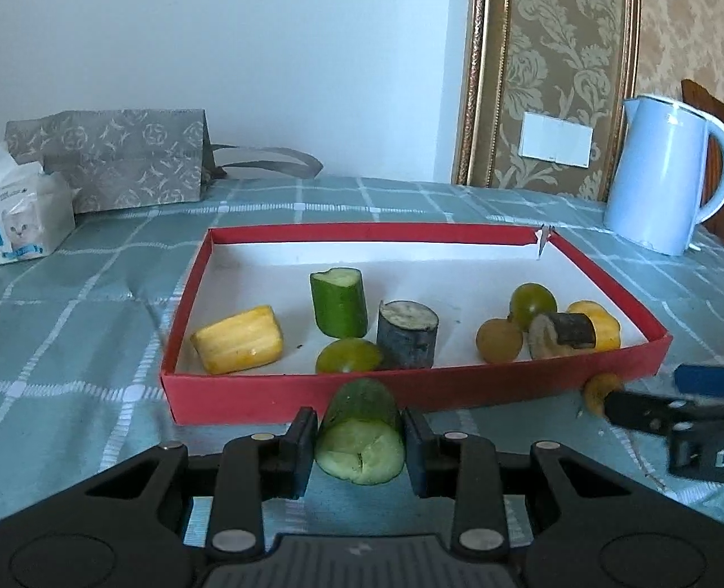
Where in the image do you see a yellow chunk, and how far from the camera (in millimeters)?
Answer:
(239, 338), 220 millimeters
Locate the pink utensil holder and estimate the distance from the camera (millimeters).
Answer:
The camera can't see the pink utensil holder from here.
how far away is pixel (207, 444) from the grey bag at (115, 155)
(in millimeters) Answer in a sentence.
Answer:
I get 424 millimeters.
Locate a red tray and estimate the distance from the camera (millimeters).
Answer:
(251, 400), 184 millimeters
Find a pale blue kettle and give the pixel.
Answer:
(662, 178)
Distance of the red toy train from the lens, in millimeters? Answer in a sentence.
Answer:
The camera can't see the red toy train from here.
